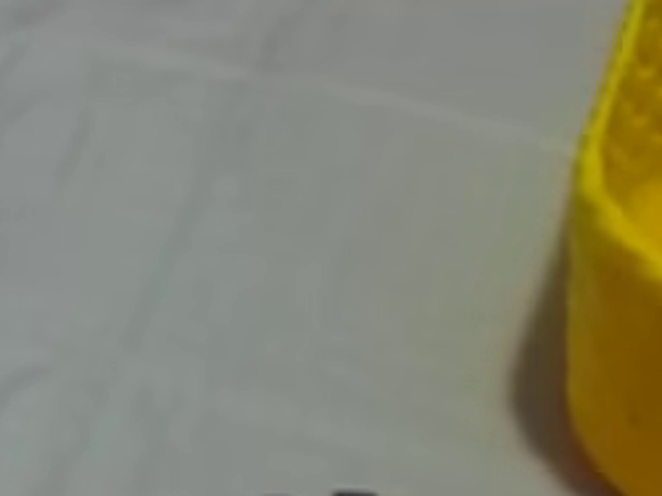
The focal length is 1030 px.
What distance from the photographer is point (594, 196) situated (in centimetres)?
24.5

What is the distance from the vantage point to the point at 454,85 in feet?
1.531

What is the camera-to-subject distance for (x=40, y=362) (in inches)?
12.74

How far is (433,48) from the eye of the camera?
1.599ft

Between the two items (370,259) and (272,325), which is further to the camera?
(370,259)

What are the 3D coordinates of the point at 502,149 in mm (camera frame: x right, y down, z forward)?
(73, -43, 436)

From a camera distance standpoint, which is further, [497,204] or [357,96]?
[357,96]

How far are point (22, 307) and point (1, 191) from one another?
6.1 centimetres

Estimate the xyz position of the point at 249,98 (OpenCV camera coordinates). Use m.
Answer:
(-0.035, -0.064, 0.440)

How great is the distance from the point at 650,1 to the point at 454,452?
17.8cm

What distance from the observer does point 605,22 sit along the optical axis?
1.750 ft

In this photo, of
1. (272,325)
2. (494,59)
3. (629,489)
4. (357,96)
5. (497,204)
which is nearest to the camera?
(629,489)

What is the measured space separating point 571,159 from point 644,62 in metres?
0.067

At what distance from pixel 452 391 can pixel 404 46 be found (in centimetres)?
20.9

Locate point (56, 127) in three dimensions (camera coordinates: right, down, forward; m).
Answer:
(-0.113, -0.050, 0.411)

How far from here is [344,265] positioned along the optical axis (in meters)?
0.373

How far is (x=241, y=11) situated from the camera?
19.28 inches

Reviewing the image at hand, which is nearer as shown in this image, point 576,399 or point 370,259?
point 576,399

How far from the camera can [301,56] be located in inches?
18.44

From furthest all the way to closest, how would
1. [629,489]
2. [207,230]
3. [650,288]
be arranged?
[207,230] > [629,489] > [650,288]

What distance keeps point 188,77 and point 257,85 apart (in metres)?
0.030

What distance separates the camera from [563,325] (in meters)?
0.365

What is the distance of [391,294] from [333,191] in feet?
0.185
